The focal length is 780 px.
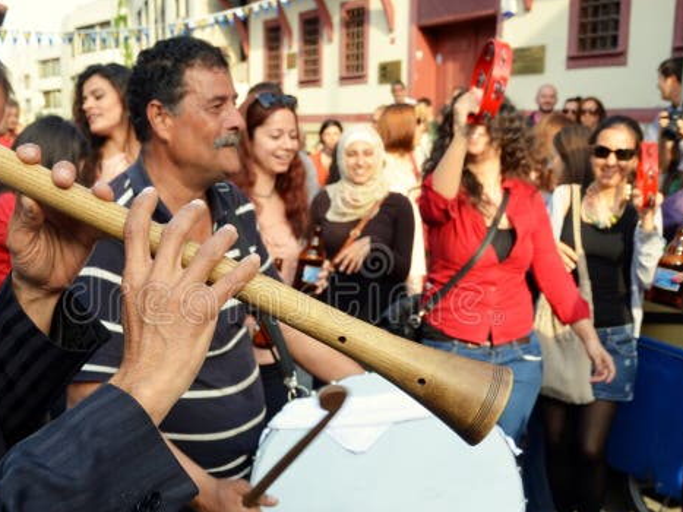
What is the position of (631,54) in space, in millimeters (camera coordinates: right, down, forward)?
(3850, -2681, 10869)

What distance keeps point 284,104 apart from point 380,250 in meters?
0.97

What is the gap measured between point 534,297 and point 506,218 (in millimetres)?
593

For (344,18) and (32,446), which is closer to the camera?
(32,446)

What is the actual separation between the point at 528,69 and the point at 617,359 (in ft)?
30.7

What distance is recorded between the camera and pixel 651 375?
406 cm

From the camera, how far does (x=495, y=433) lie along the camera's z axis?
2.26 metres

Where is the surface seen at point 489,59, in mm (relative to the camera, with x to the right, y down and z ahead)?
(635, -852, 3481)

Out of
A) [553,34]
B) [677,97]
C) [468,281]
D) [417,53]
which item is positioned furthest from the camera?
[417,53]

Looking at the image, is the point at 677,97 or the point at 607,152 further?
the point at 677,97

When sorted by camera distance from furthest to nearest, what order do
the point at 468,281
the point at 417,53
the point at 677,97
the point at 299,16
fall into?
the point at 299,16
the point at 417,53
the point at 677,97
the point at 468,281

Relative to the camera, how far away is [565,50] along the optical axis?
11920 mm

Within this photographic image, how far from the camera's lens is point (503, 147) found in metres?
3.68

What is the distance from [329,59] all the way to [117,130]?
46.4 feet

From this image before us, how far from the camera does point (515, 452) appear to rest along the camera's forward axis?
2197 mm

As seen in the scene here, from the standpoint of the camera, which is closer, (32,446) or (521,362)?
(32,446)

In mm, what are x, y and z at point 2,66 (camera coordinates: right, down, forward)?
(-1736, -969, 3910)

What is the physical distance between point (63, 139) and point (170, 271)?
2821 mm

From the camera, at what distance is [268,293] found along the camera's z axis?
1.27 metres

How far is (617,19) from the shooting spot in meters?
11.3

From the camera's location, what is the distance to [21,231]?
55.1 inches

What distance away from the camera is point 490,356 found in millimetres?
3556

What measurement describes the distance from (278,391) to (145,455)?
2.30 m
